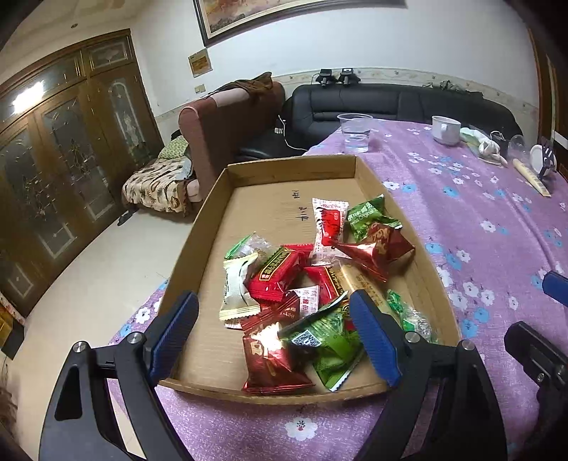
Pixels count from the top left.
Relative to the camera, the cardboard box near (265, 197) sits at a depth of 12in.
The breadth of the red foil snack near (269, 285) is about 1in.
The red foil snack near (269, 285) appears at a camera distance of 6in.
